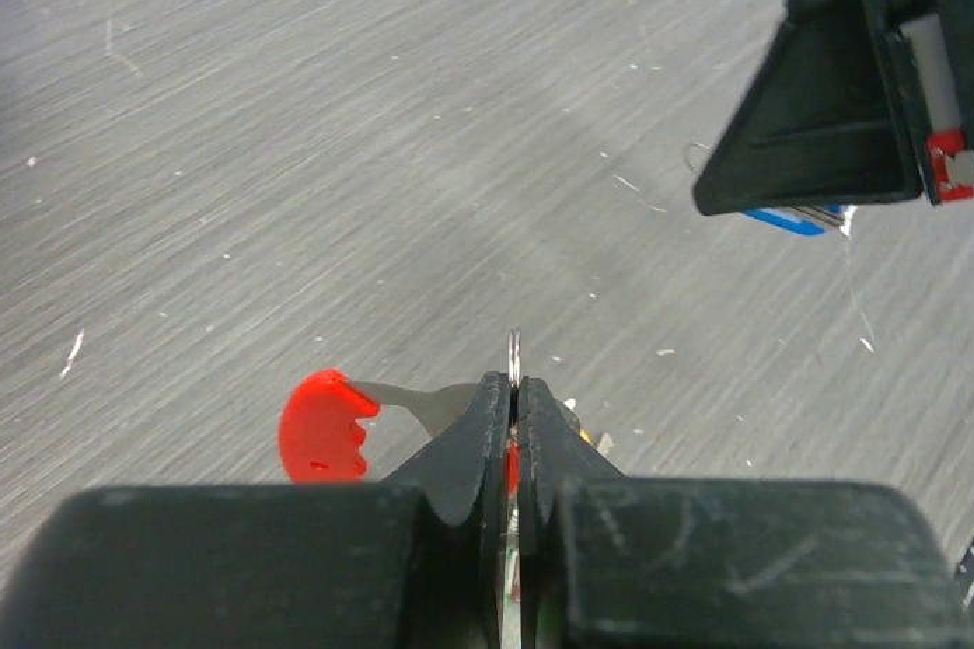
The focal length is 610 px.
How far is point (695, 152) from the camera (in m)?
0.40
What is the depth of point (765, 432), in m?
0.32
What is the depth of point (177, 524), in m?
0.03
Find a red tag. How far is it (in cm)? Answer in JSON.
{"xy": [321, 432], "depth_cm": 18.0}
